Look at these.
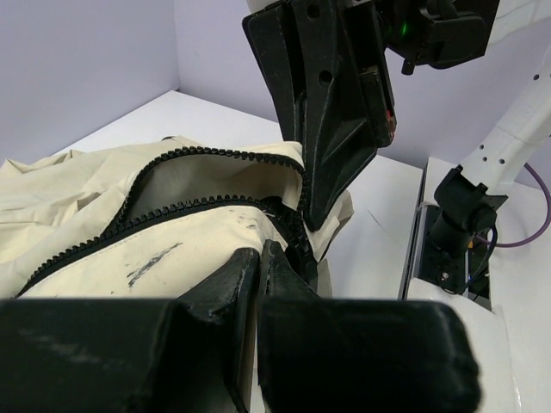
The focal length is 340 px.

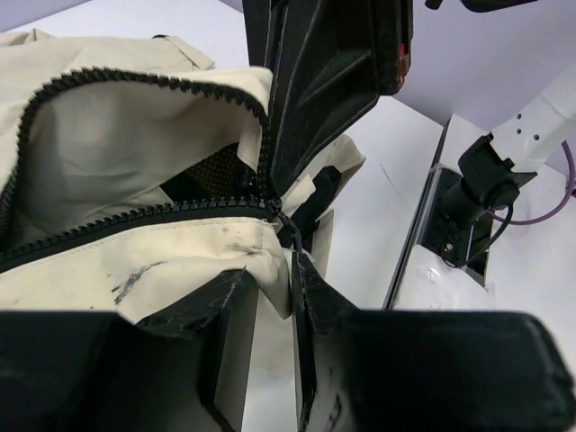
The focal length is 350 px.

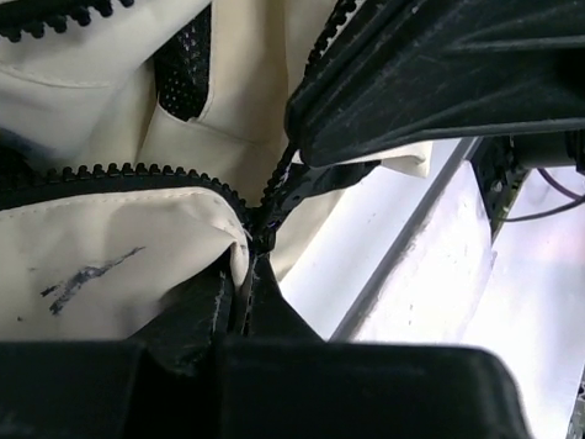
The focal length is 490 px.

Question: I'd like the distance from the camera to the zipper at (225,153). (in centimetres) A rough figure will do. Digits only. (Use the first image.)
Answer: 15

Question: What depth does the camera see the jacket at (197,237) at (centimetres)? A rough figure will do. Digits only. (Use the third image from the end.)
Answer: 13

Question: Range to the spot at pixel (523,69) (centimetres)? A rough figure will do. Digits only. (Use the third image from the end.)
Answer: 63

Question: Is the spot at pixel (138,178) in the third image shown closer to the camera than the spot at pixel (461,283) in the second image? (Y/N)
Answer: Y

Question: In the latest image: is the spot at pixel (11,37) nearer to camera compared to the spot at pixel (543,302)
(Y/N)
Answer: Y

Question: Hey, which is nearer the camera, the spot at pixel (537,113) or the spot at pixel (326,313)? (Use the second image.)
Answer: spot at pixel (326,313)

